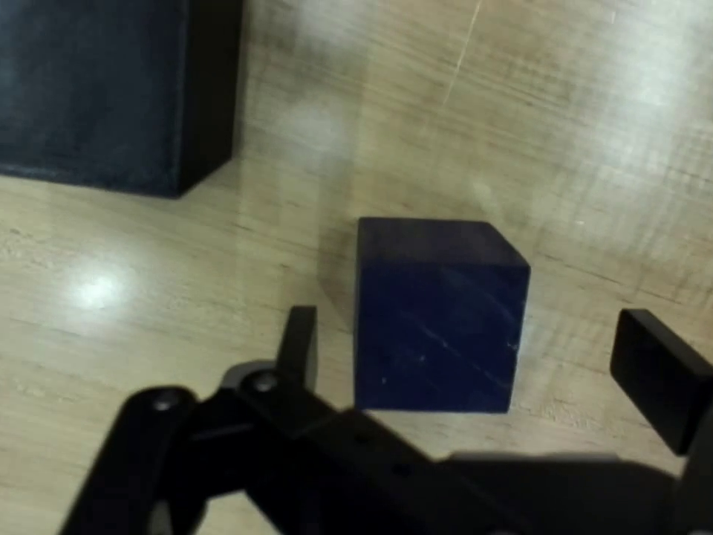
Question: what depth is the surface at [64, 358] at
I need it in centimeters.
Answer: 22.5 cm

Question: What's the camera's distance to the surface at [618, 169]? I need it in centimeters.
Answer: 19.8 cm

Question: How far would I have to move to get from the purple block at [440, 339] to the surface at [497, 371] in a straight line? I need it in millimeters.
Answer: 21 mm

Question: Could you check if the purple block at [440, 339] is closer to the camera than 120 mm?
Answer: No

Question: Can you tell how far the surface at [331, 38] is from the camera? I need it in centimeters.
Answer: 18.3 cm

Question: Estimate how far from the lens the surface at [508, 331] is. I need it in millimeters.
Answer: 161 mm

